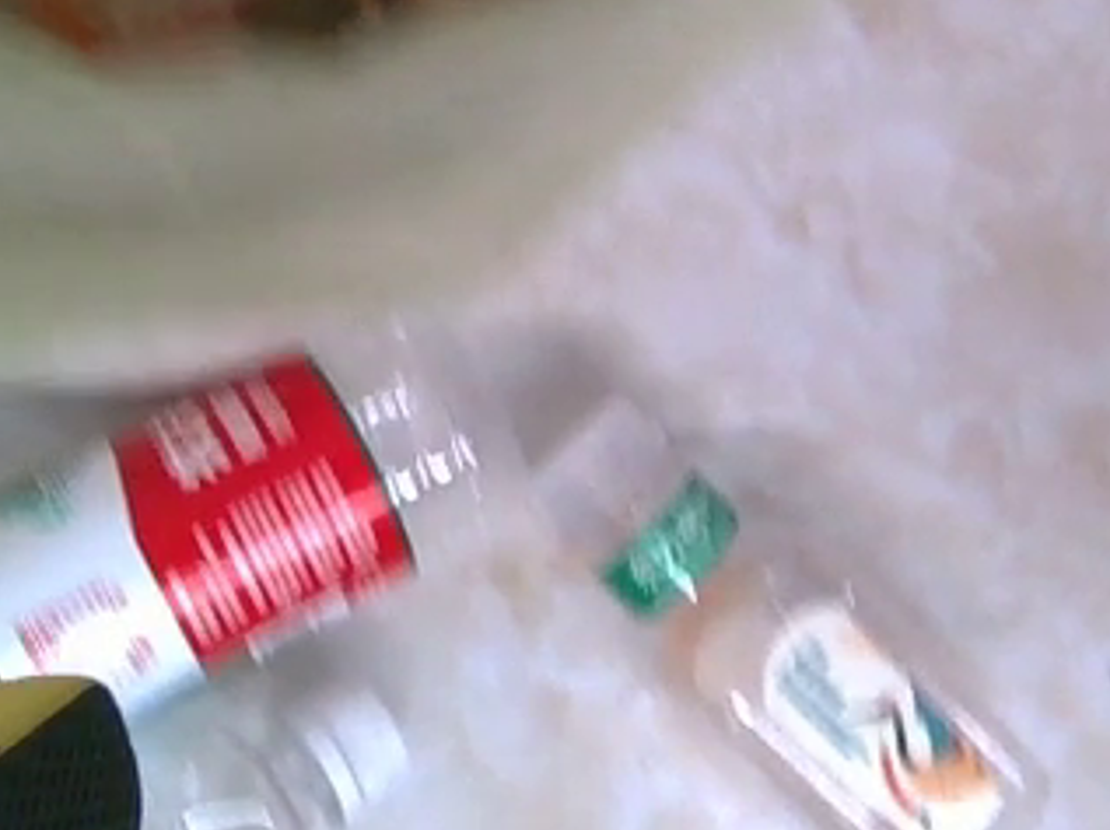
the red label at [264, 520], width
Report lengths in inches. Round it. 2
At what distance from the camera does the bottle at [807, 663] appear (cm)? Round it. 36
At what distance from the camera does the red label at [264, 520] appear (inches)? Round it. 12
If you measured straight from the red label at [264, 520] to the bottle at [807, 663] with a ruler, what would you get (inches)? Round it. 6
